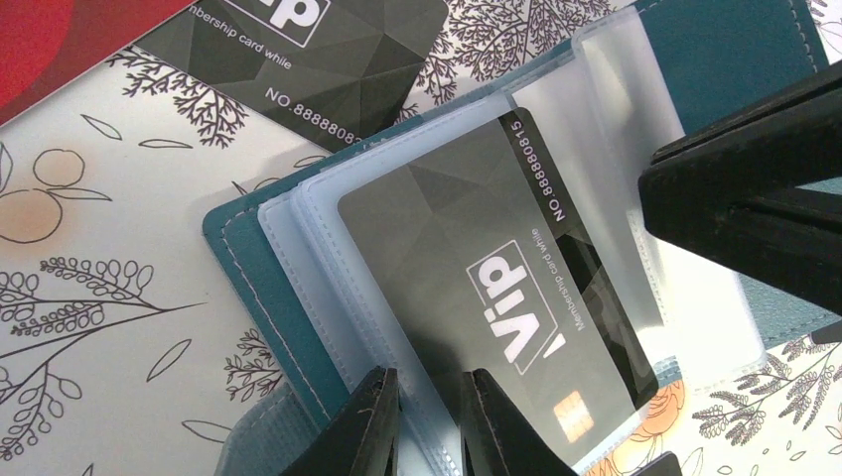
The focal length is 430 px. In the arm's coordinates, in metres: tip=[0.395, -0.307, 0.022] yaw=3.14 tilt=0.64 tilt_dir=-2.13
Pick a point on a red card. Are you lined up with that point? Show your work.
Red card: pixel (63, 35)
Spot straight below the gripper: (429, 391)
Error right in the image ≈ -0.075 m
Error up in the image ≈ 0.075 m
Image right, in the arm's axes = (cos(yaw), sin(yaw)) = (cos(3.14), sin(3.14)) = (-1.000, 0.002)
Image up, in the arm's axes = (-sin(yaw), cos(yaw)) = (-0.002, -1.000)
Move = error right · image right + error up · image up = -0.075 · (-1.000, 0.002) + 0.075 · (-0.002, -1.000) = (0.075, -0.075) m
New position = tip + move = (0.395, -0.307) + (0.075, -0.075) = (0.470, -0.382) m
Length of the move = √(0.075² + (-0.075)²) = 0.106 m
Lined up (within 0.02 m)? 0.106 ≥ 0.02, so no
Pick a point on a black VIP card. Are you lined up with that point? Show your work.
Black VIP card: pixel (317, 59)
Spot straight below the gripper: (429, 391)
Error right in the image ≈ -0.024 m
Error up in the image ≈ 0.079 m
Image right, in the arm's axes = (cos(yaw), sin(yaw)) = (cos(3.14), sin(3.14)) = (-1.000, 0.002)
Image up, in the arm's axes = (-sin(yaw), cos(yaw)) = (-0.002, -1.000)
Move = error right · image right + error up · image up = -0.024 · (-1.000, 0.002) + 0.079 · (-0.002, -1.000) = (0.024, -0.079) m
New position = tip + move = (0.395, -0.307) + (0.024, -0.079) = (0.419, -0.386) m
Length of the move = √(0.024² + (-0.079)²) = 0.083 m
Lined up (within 0.02 m)? 0.083 ≥ 0.02, so no
